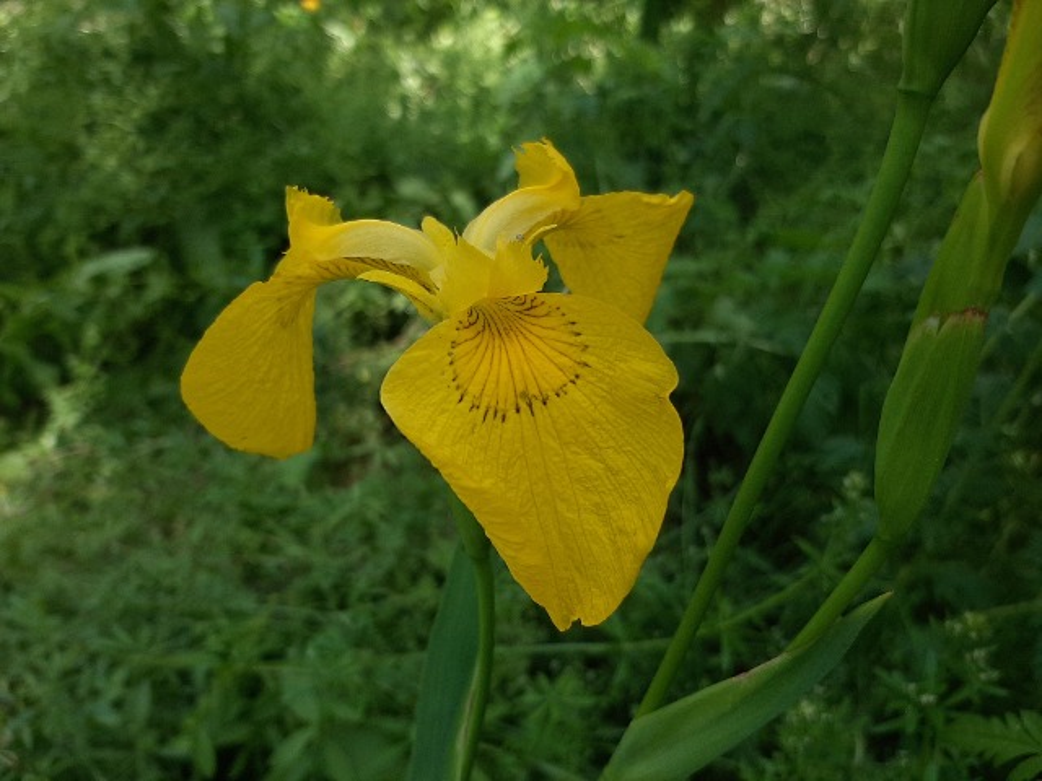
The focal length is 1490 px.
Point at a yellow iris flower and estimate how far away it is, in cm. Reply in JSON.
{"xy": [489, 371], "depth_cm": 23.3}
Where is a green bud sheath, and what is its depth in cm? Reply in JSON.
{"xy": [923, 414], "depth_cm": 23.5}
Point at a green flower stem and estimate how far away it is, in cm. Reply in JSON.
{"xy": [803, 375], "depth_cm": 23.6}
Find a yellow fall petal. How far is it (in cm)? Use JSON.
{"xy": [547, 438], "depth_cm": 22.6}
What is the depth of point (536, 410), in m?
0.228
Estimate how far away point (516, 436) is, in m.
0.225
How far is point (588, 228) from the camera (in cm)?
27.2
